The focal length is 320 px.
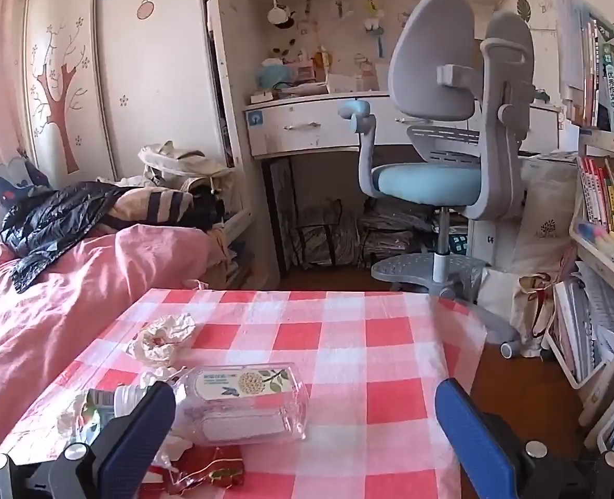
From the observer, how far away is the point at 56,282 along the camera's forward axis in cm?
53.1

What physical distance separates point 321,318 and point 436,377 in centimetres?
17.5

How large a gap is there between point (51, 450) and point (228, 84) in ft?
3.685

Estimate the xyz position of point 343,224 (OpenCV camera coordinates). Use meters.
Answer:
(0.171, -0.118, 1.489)

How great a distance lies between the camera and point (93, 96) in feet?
3.590

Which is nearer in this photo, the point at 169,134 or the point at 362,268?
the point at 169,134

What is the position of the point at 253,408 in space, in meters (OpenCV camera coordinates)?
(-0.040, 0.117, 0.214)

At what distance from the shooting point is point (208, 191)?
104.9 cm

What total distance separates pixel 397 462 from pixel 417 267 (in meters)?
0.884

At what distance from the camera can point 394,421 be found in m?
0.245

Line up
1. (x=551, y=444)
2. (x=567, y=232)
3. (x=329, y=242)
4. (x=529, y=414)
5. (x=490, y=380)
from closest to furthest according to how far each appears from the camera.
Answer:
(x=551, y=444) → (x=529, y=414) → (x=567, y=232) → (x=490, y=380) → (x=329, y=242)

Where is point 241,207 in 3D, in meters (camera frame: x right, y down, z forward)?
(-0.239, -0.156, 1.160)

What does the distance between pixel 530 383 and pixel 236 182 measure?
1.160 meters

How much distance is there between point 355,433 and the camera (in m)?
0.241

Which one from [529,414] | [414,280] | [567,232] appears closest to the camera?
[529,414]

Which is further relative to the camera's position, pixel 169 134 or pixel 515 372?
pixel 169 134

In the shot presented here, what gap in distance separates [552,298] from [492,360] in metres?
0.267

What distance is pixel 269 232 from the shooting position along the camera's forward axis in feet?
4.514

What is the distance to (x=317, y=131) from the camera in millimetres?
1097

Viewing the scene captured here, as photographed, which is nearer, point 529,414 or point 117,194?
point 529,414

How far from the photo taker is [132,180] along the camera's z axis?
3.373ft

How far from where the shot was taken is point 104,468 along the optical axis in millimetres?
53

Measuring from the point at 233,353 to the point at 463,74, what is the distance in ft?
2.009
